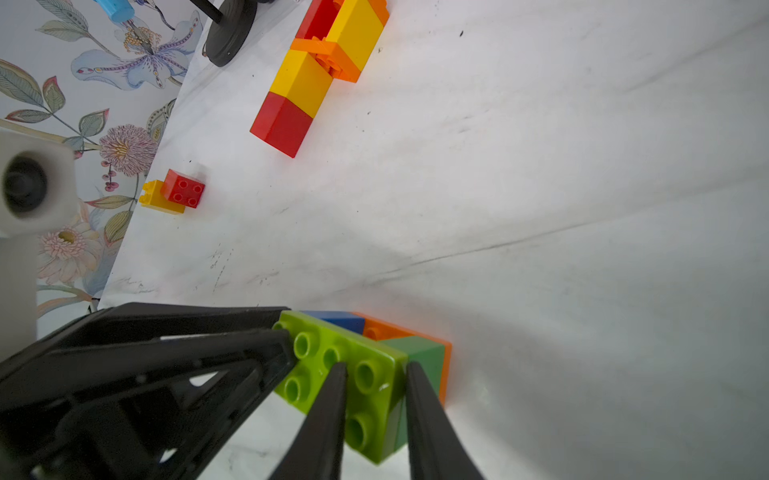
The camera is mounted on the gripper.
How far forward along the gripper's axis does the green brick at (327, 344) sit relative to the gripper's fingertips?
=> ~1.0 cm
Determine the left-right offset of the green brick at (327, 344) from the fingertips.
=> 1.9 cm left
